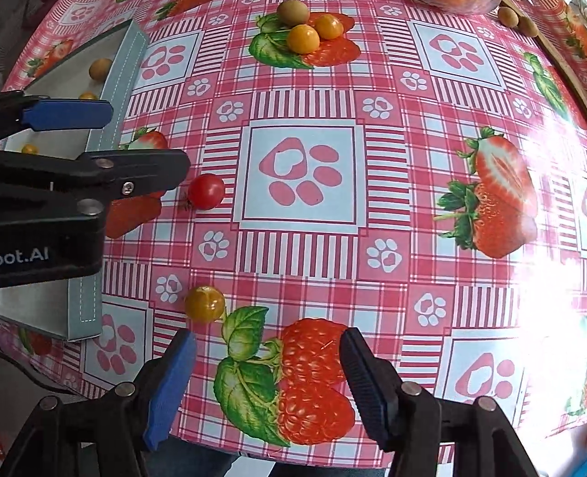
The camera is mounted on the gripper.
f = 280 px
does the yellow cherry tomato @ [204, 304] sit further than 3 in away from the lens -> yes
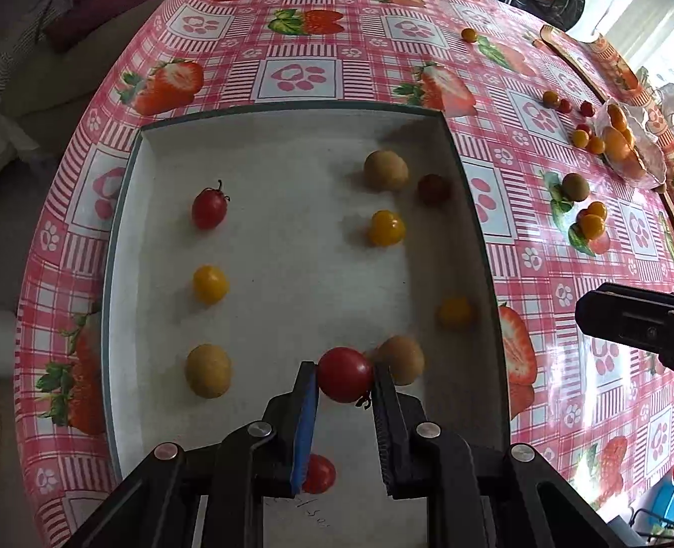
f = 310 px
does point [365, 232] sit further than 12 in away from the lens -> no
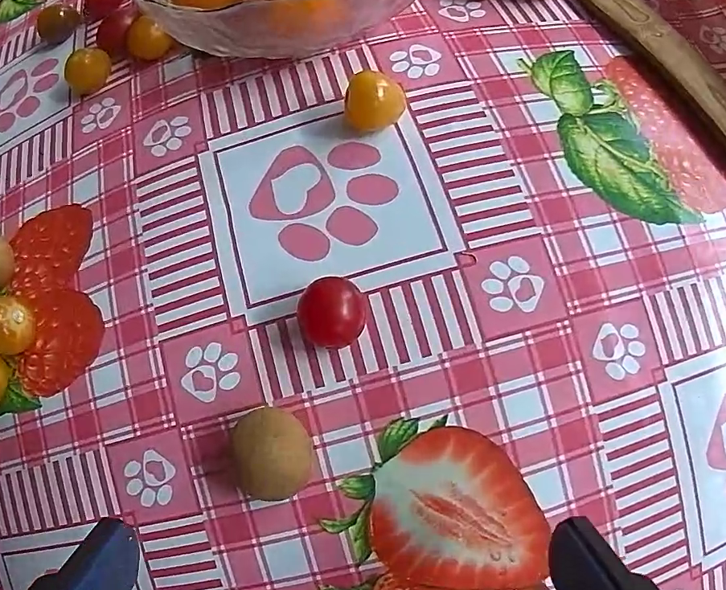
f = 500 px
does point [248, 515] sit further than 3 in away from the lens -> yes
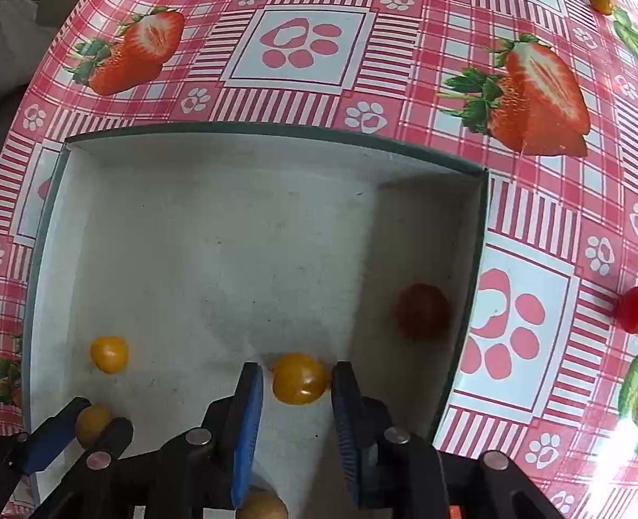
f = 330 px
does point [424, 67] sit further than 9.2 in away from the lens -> no
